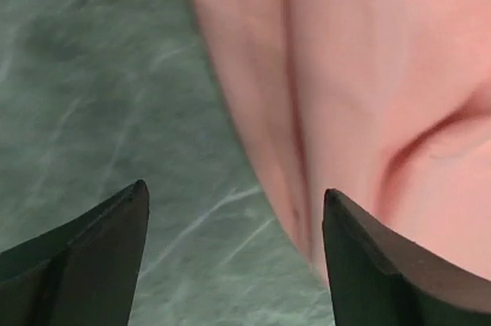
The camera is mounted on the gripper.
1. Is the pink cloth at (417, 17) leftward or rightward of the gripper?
right
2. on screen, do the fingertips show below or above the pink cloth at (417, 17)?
below
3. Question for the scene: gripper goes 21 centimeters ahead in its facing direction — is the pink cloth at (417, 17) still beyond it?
no
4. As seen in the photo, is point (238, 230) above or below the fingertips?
below
